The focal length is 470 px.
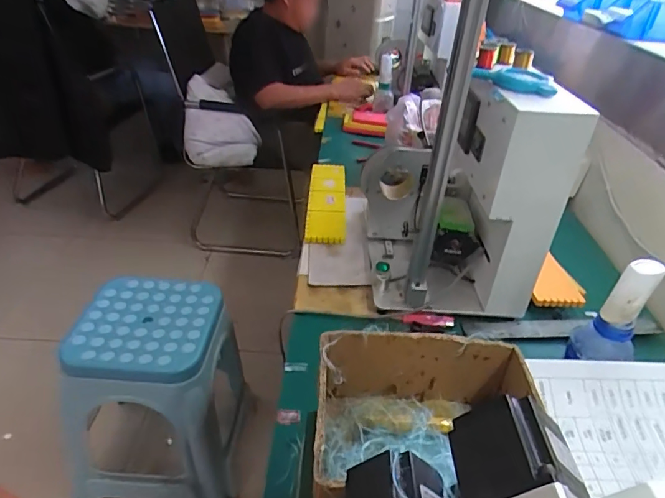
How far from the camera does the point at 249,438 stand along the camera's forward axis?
48.79 inches

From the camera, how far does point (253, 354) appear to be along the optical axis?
5.198 feet

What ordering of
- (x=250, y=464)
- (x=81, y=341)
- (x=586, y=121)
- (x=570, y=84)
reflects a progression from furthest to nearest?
(x=570, y=84), (x=250, y=464), (x=81, y=341), (x=586, y=121)

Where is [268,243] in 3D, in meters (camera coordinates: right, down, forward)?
(-0.280, -0.024, 2.047)

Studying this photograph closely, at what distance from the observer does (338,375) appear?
16.44 inches

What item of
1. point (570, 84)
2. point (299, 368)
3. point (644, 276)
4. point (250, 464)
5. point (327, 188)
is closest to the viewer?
point (644, 276)

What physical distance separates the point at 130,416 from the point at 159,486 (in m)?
0.27

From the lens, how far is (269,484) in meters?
0.52

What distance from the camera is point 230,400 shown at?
4.166 feet

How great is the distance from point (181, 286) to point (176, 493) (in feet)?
1.45

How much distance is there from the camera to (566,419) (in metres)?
0.49

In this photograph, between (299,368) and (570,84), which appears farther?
(570,84)

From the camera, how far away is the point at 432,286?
0.76 meters

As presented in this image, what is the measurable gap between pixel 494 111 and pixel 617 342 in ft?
1.07

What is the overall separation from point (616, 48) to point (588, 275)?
939 millimetres

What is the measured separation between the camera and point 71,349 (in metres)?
0.91

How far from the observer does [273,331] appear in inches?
58.72

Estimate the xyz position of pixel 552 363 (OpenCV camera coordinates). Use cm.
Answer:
(24.4, 12.7, 52.6)

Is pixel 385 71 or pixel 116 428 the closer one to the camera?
pixel 116 428

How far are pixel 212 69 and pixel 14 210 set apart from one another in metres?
1.22

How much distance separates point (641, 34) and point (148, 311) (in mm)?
1190

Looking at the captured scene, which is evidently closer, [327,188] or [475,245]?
[475,245]

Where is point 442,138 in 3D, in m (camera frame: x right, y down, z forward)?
(0.135, -0.136, 0.578)
